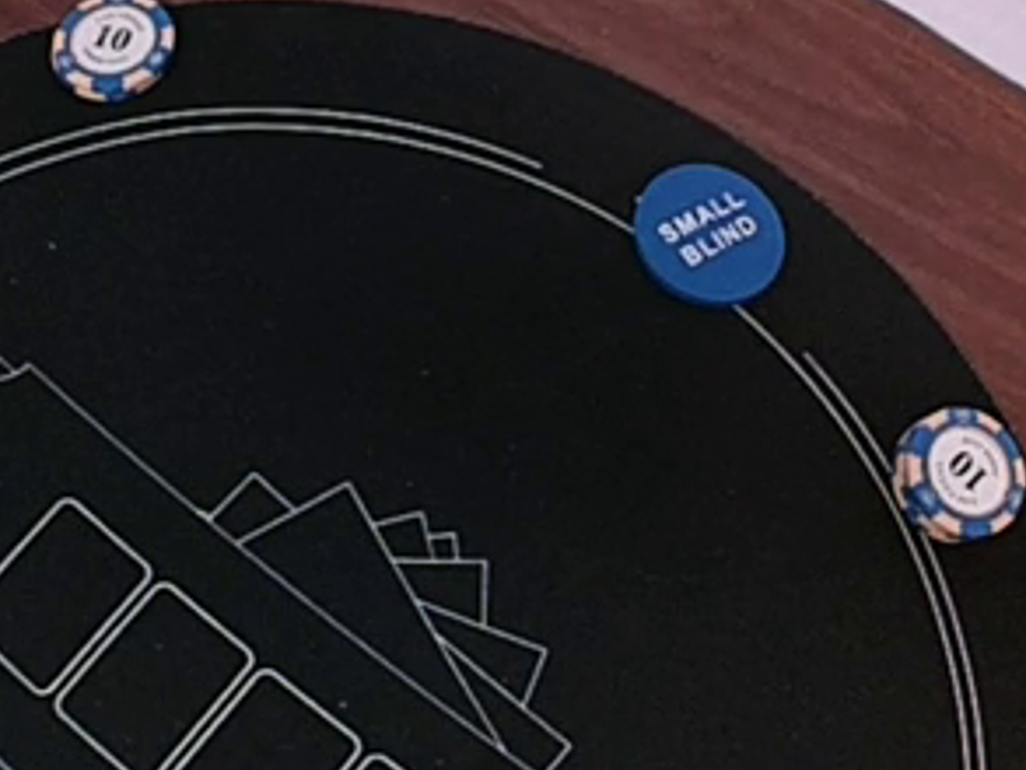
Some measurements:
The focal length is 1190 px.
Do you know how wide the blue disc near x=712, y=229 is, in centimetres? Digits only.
4.8
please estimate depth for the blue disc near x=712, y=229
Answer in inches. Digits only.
14.4
